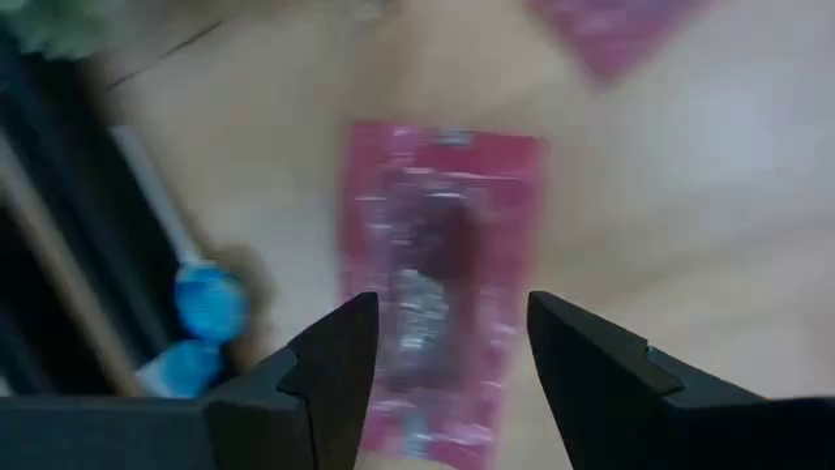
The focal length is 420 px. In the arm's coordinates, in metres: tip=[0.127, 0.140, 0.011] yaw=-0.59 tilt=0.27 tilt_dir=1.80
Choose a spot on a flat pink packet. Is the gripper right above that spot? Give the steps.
Flat pink packet: pixel (437, 282)
Going straight down, the gripper lands at: (467, 286)
Gap right in the image ≈ -0.009 m
Gap up in the image ≈ 0.001 m
Image right, in the arm's axes = (cos(yaw), sin(yaw)) = (cos(-0.59), sin(-0.59)) = (0.831, -0.556)
Image up, in the arm's axes = (-sin(yaw), cos(yaw)) = (0.556, 0.831)
Move = gap right × image right + gap up × image up = -0.009 × (0.831, -0.556) + 0.001 × (0.556, 0.831) = (-0.007, 0.006) m
Goal = tip + move = (0.127, 0.140) + (-0.007, 0.006) = (0.120, 0.146) m
Length of the move = √((-0.007)² + 0.006²) = 0.009 m
Lined up (within 0.02 m)? 0.009 < 0.02, so yes
